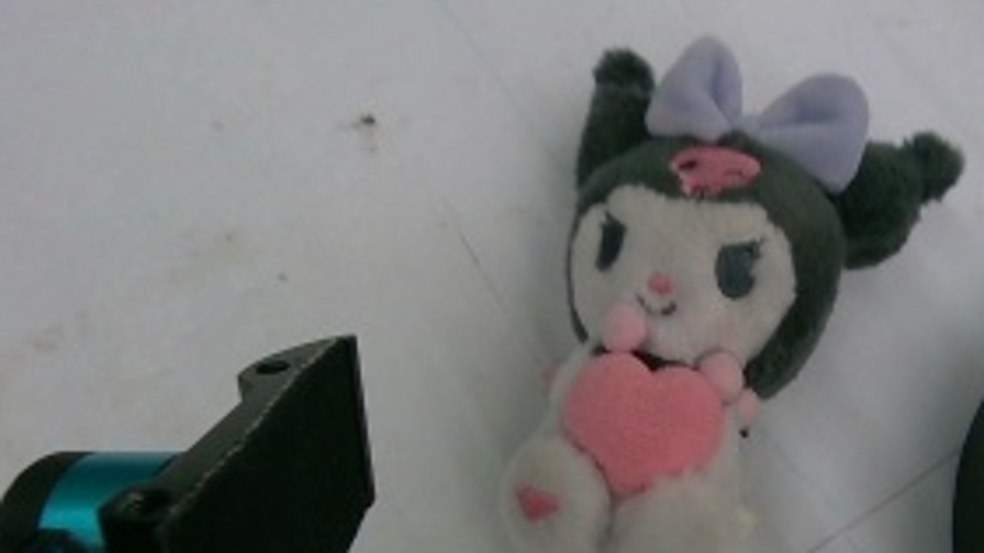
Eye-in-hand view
What's the camera depth reading for the pink heart seen at (642, 418)? Maybe 138 mm.
What's the pink heart seen at (642, 418)'s width? About 28 mm, judging by the image.
Distance from the pink heart seen at (642, 418) to the small plush toy seen at (737, 204)? That's roughly 48 mm.
